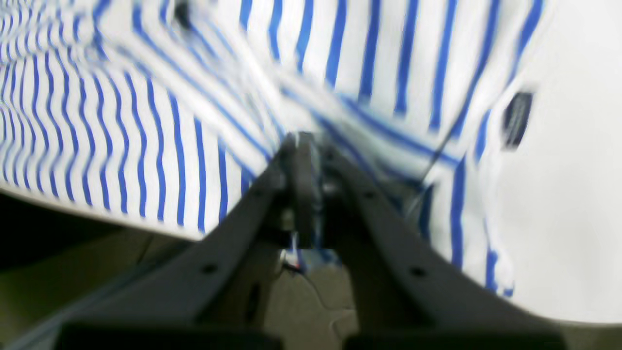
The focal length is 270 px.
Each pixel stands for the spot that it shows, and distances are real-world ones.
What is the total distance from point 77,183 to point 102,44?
115 millimetres

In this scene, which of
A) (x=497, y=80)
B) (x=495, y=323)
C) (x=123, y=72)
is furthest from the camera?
(x=123, y=72)

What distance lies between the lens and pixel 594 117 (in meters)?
0.141

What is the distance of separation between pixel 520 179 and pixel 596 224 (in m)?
0.057

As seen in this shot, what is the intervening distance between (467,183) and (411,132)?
0.132 feet

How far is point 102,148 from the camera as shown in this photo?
20.4 centimetres

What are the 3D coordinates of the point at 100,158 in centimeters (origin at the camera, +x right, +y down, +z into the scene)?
(-16.5, -1.3, 20.7)

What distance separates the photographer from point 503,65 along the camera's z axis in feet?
0.428

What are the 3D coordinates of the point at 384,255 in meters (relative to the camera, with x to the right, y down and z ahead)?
(0.017, 0.019, 0.063)

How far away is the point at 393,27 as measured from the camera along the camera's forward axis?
13.5cm

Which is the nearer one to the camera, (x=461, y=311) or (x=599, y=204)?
(x=461, y=311)

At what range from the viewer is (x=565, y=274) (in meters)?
0.162

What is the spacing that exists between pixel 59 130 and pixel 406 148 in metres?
0.264

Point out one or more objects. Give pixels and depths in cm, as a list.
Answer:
- small dark tag (517, 119): 13.8 cm
- T-shirt (146, 131): 19.0 cm

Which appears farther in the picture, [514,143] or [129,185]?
[129,185]

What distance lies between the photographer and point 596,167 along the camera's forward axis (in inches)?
5.74

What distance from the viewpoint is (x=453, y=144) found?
139mm

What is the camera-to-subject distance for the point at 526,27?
0.419 feet
